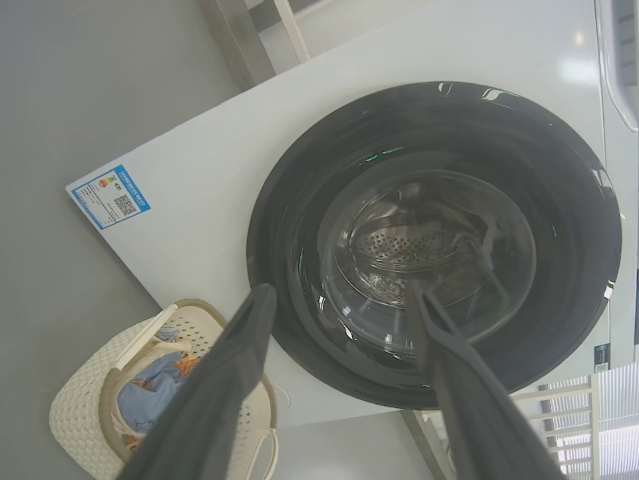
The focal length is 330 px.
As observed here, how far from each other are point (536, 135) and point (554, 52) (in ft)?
0.282

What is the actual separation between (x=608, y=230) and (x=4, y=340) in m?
0.732

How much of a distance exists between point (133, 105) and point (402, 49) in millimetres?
611

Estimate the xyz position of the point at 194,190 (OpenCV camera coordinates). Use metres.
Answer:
(-0.169, -0.067, 0.467)

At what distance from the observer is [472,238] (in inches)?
18.24

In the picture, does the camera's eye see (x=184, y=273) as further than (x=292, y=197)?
Yes

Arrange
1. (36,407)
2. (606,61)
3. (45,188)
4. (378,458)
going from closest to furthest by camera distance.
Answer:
(606,61), (36,407), (45,188), (378,458)

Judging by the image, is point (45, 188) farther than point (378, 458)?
No

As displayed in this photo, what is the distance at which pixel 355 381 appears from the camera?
52.3cm

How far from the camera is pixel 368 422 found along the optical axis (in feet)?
4.430

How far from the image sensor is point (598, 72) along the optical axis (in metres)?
0.324

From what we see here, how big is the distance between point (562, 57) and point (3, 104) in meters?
0.721

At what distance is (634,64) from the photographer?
317 millimetres

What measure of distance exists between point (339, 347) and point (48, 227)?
0.463 metres

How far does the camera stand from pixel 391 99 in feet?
1.148

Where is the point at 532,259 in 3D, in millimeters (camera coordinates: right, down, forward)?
(290, 26, 417)

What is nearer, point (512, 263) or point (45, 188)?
point (512, 263)

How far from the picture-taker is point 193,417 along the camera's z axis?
0.208 ft

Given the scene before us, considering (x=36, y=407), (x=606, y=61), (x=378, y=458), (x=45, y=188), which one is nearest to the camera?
(x=606, y=61)

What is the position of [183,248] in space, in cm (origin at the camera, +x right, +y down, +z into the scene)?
(-20.5, 1.4, 51.6)

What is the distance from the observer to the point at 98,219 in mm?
520

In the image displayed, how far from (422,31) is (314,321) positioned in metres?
0.397

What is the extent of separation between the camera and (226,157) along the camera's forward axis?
1.432 feet
